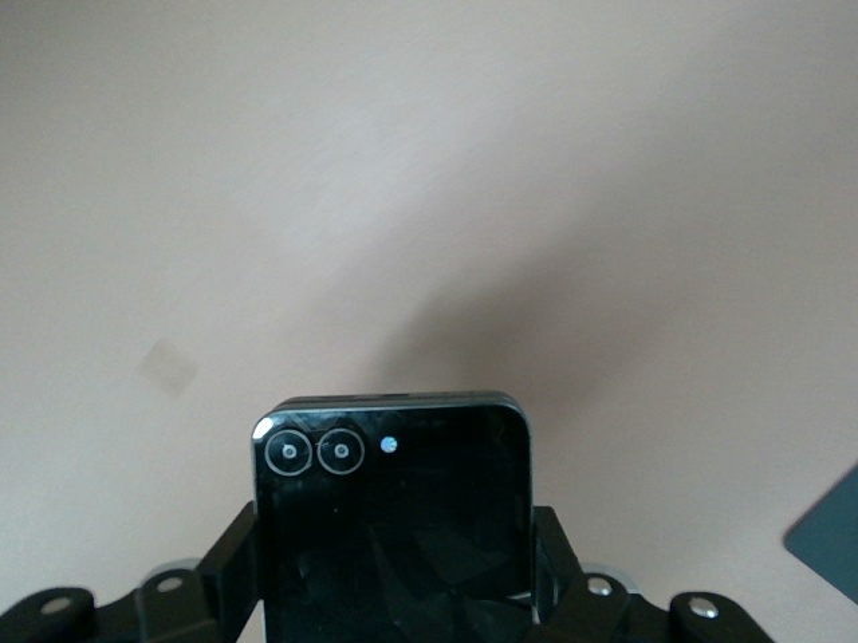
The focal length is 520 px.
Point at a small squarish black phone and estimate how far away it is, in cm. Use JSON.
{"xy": [394, 505], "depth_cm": 13.1}
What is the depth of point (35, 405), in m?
0.32
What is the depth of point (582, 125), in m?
0.28
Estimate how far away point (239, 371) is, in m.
0.31
